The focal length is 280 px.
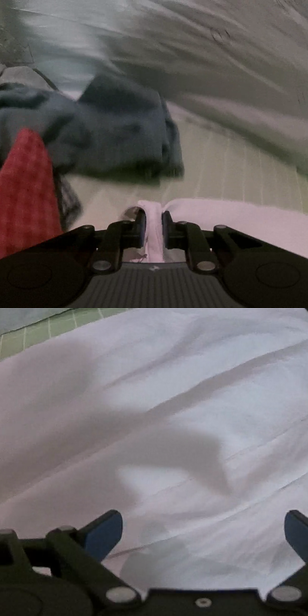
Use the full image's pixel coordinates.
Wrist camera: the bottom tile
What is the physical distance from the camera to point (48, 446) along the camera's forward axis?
0.240 m

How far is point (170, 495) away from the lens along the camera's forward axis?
0.717 ft

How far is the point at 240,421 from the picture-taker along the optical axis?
25.2 centimetres

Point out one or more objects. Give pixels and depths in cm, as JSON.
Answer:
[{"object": "pale green gridded mat", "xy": [56, 333], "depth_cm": 31.7}, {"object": "large white cotton garment", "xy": [200, 394], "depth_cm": 26.9}]

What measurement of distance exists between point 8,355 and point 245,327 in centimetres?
31.0

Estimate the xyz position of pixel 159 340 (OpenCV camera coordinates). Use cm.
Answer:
(0.3, -14.1, 30.9)

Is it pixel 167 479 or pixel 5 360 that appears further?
pixel 5 360

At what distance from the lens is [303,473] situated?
224 millimetres

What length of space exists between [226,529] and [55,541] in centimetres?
14.8

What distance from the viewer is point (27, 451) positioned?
0.237m

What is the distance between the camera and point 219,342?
1.017ft

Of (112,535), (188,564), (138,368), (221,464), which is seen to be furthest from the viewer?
(138,368)

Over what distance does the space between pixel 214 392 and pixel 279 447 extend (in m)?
0.085

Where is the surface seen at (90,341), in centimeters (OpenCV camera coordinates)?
(-8.0, -14.0, 30.8)

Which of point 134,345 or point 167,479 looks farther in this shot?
point 134,345

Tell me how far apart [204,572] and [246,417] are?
147mm

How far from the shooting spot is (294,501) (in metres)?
0.212

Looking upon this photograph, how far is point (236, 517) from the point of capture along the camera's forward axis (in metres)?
0.208
